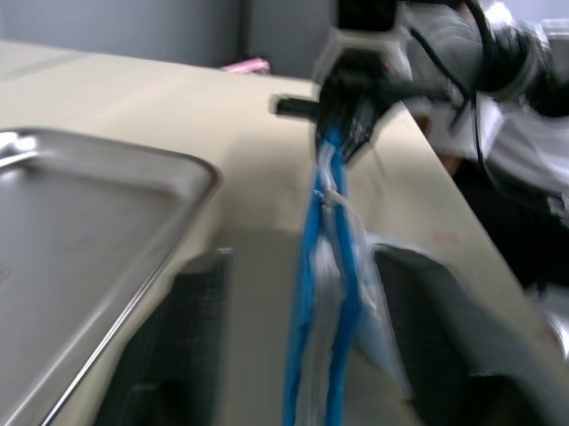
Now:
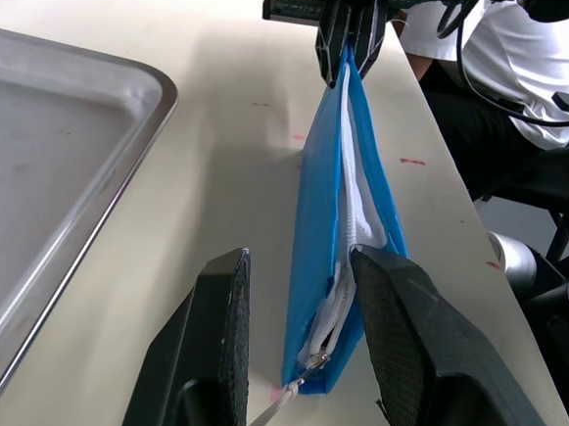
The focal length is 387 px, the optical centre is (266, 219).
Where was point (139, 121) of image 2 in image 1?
[187, 202]
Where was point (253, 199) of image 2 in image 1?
[288, 268]
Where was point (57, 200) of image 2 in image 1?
[111, 265]
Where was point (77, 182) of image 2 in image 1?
[130, 251]
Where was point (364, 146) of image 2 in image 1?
moved
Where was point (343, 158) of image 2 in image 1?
moved
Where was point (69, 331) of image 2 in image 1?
hidden
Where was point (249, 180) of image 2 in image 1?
[284, 253]
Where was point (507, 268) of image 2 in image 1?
out of view
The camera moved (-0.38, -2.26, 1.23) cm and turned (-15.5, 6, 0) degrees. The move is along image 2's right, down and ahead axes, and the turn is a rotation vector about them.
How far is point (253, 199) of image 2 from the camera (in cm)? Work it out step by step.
Same point in image 1: (288, 268)
Lens distortion: small
With the camera's turn undone = (288, 268) rotated by (15.5, -6, 0) degrees = (247, 163)
Disparity in y = 163 - 199 = -36 px
Pixels from centre = 163 - 219 = -56 px
Depth = (focal length * move down - pixels from centre * move ahead) / disparity = (387 * (-2.26) - (-56) * 1.23) / (-36) = (-874.62 - (-68.88)) / (-36) = -805.74 / (-36) = 22.4 cm
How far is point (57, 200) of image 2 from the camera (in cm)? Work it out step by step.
Same point in image 1: (111, 265)
Lens distortion: small
With the camera's turn undone = (111, 265) rotated by (15.5, -6, 0) degrees = (61, 159)
Disparity in y = 159 - 200 = -41 px
Pixels from centre = 159 - 219 = -60 px
Depth = (focal length * move down - pixels from centre * move ahead) / disparity = (387 * (-2.26) - (-60) * 1.23) / (-41) = (-874.62 - (-73.8)) / (-41) = -800.82 / (-41) = 19.5 cm
